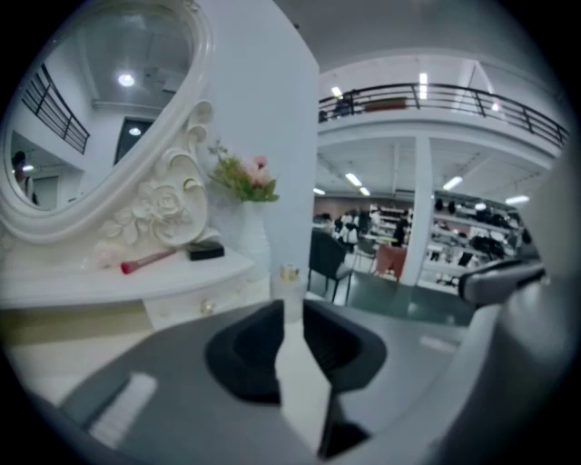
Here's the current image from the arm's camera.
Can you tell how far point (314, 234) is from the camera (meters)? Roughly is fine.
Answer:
1.11 m.
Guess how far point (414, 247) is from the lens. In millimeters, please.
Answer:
Maybe 1622 mm.
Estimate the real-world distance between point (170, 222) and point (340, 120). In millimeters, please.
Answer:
About 3066 mm apart.
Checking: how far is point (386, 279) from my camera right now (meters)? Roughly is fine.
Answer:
About 2.01 m.
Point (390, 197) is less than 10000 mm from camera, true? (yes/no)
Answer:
yes
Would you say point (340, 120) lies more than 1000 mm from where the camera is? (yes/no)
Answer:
yes
